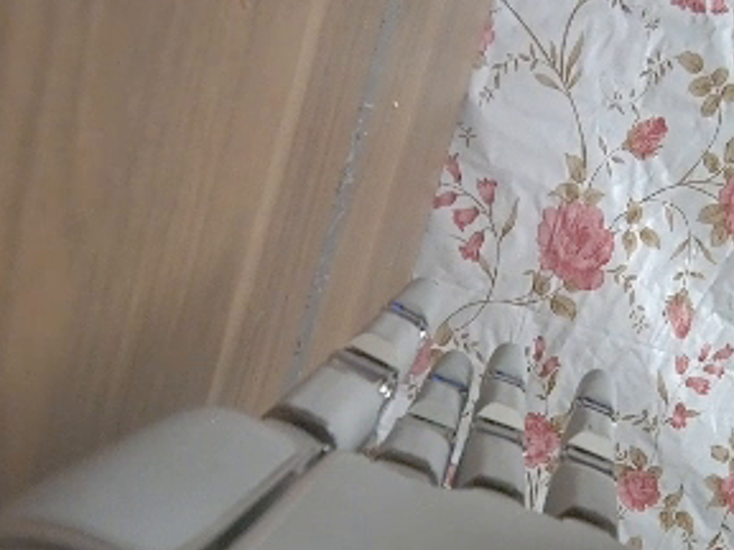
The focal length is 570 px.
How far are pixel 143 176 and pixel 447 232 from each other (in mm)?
412

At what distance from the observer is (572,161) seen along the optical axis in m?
0.537

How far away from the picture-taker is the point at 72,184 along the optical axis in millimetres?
155

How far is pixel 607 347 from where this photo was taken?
52.8 centimetres

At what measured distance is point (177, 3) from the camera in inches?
6.66

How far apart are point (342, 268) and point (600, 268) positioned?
296mm

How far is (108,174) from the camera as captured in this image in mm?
163

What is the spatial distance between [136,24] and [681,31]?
0.520 metres

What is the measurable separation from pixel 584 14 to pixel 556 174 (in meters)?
0.139

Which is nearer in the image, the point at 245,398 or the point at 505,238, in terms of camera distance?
the point at 245,398

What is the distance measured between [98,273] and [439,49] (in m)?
0.309

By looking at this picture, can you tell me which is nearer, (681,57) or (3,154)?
(3,154)

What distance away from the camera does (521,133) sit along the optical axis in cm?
54.7

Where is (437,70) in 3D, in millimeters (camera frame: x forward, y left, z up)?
(428, -53, 133)

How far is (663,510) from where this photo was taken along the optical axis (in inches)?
20.36

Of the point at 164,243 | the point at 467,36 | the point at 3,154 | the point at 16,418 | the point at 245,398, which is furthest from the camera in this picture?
the point at 467,36

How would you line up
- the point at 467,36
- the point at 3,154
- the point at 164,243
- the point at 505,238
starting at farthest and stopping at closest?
the point at 505,238
the point at 467,36
the point at 164,243
the point at 3,154

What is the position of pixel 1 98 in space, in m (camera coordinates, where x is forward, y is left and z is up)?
(0.134, 0.062, 0.028)

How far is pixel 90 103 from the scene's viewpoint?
0.501ft

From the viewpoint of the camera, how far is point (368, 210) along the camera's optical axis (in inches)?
14.31

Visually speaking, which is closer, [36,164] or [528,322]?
[36,164]

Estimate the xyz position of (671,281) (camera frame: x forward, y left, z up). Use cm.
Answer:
(51.7, -30.1, -0.1)

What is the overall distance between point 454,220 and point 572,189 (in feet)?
0.386
